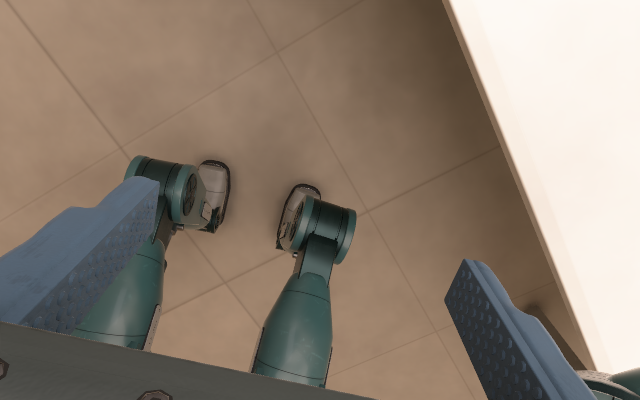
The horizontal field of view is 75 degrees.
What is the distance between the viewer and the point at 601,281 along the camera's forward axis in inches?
15.75

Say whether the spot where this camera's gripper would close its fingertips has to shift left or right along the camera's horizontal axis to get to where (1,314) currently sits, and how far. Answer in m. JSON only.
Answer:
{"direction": "left", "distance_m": 0.054}

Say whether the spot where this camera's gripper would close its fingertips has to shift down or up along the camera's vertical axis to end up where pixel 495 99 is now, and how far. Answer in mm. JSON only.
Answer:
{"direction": "up", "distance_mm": 96}

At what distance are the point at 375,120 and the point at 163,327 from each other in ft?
3.124

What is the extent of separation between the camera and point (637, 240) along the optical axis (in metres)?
0.383

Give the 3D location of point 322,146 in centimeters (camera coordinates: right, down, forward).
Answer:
(0.7, -14.5, 113.1)

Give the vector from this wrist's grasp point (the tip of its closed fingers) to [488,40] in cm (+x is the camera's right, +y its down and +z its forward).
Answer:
(13.1, -13.7, 16.4)

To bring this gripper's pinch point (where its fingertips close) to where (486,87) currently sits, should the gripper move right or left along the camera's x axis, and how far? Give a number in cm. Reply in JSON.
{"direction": "right", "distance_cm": 13.5}

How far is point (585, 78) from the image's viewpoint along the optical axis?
0.326m

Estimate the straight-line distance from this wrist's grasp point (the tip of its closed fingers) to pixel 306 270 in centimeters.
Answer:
52.3

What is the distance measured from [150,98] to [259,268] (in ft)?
1.883

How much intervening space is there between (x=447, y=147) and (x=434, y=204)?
17.0 centimetres

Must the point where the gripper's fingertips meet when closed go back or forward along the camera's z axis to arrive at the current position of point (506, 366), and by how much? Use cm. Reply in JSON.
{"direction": "back", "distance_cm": 3.8}

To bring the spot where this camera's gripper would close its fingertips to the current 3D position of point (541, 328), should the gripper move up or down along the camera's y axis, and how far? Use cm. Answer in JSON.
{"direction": "down", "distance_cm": 2.1}

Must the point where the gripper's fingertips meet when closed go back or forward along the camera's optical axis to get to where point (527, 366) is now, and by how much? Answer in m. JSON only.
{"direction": "back", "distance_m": 0.046}

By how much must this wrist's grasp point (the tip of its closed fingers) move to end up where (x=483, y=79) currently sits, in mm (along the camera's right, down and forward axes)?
(131, -110, 175)

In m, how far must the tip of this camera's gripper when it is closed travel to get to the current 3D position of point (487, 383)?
0.071

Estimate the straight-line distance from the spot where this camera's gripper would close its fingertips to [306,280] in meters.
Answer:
0.514

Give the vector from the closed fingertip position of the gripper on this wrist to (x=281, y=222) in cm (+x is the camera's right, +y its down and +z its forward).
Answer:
(-10.7, 4.9, 104.5)

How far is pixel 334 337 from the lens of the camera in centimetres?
138.8
